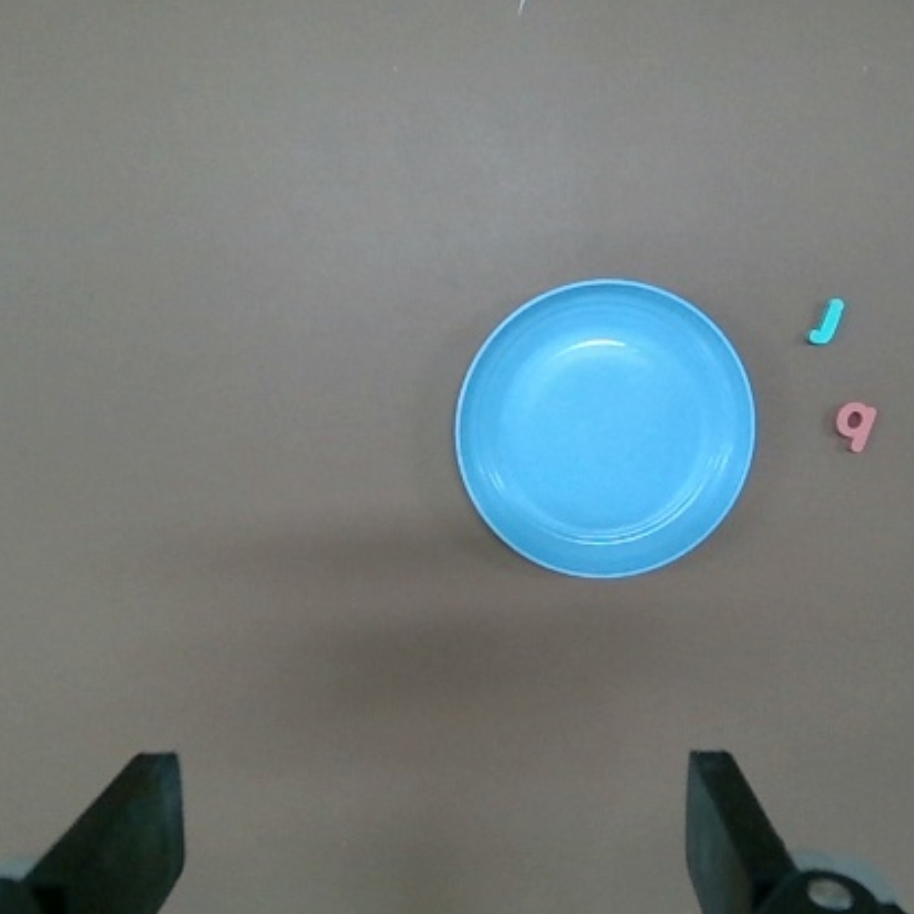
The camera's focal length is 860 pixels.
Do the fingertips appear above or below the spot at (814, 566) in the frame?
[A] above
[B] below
B
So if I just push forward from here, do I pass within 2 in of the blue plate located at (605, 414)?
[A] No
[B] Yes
A
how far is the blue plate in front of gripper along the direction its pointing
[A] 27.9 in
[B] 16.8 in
B
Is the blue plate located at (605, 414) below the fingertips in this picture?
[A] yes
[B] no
B
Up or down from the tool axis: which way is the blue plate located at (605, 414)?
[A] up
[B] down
A
